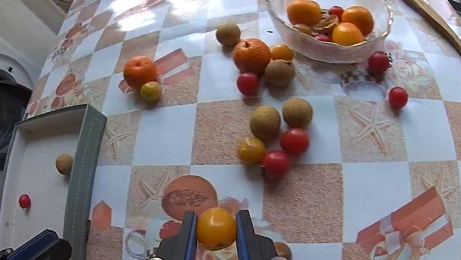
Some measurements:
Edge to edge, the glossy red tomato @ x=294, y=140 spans 0.9 in.
